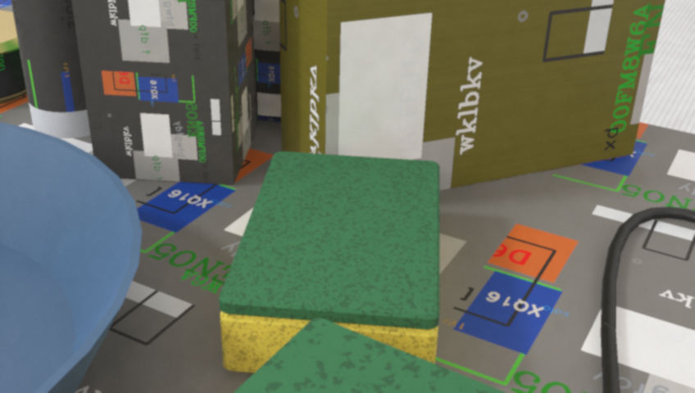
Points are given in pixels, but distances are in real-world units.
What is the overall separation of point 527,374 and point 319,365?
92 mm

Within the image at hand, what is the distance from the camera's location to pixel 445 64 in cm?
37.2

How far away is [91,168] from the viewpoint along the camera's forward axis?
32.7 cm

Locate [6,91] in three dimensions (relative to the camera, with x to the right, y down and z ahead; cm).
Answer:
(-19.4, -6.0, 47.9)

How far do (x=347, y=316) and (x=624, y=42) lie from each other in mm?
221

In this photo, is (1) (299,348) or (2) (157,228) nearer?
(1) (299,348)

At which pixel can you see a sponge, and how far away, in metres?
(336, 256), 0.298 metres

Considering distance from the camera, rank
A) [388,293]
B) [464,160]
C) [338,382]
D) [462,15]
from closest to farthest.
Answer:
[338,382] → [388,293] → [462,15] → [464,160]

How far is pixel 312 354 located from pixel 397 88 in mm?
162

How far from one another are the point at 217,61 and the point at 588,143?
19.1 centimetres

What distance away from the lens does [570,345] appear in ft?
1.01

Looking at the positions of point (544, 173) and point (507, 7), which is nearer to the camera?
point (507, 7)

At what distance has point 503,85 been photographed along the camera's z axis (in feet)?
1.28

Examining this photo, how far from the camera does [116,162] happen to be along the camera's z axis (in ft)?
1.33

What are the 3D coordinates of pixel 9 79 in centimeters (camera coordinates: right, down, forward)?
(-19.2, -6.6, 47.8)

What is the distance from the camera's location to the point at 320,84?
1.183 feet

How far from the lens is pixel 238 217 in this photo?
38.1cm

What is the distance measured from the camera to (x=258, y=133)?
45.8 cm
